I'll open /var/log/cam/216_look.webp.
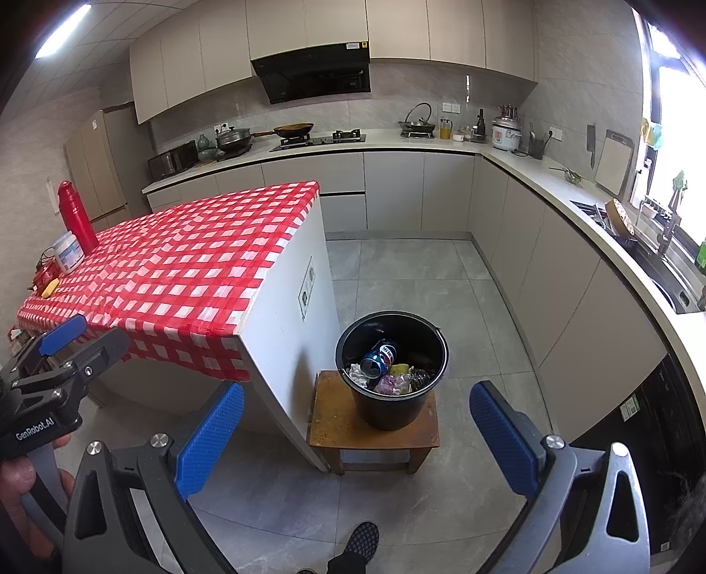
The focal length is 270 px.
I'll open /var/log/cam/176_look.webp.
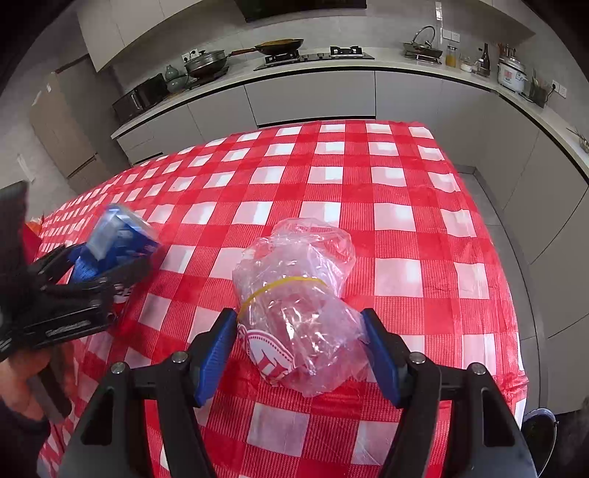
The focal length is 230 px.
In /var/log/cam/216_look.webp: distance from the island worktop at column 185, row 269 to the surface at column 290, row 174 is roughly 161.5 cm
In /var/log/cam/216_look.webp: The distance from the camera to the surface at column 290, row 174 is 184.8 cm.
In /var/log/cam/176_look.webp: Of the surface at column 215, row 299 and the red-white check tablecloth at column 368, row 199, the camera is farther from the red-white check tablecloth at column 368, row 199.
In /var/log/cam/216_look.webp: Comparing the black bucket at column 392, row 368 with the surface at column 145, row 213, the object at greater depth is the surface at column 145, row 213.
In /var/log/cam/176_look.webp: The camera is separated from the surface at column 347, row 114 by 119.1 cm.
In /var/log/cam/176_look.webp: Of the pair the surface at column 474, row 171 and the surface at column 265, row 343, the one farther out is the surface at column 474, row 171.
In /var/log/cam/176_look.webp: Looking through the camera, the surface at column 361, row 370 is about 11.6 cm away.
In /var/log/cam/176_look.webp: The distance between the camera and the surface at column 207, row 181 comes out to 25.6 cm.
